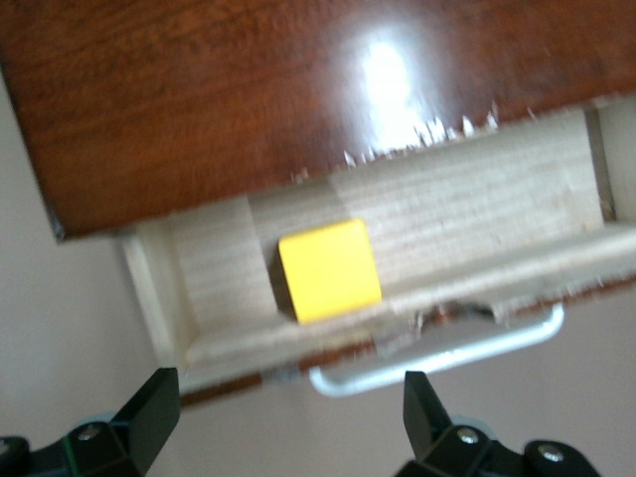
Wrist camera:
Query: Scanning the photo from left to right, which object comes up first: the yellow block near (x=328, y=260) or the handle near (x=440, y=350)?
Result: the yellow block
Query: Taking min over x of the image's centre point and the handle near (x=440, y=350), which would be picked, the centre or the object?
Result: the centre
